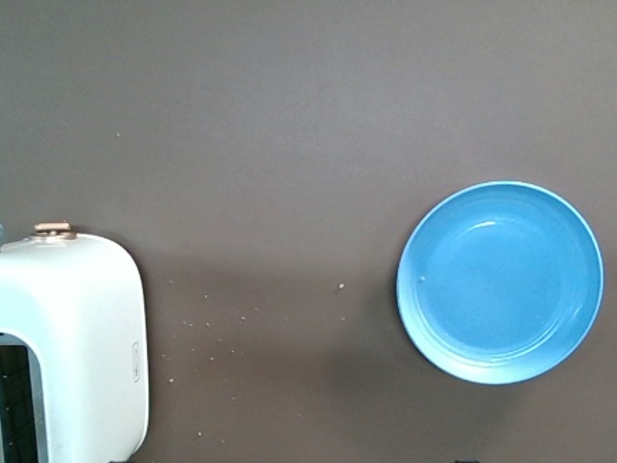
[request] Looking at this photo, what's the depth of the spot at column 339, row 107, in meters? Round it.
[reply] roughly 0.52m
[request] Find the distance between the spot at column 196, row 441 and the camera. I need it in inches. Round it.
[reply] roughly 22in
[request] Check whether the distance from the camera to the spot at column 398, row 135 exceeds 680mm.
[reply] no
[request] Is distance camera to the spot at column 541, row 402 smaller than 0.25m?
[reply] no
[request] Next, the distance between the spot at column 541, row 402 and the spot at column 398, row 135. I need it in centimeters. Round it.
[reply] roughly 31cm
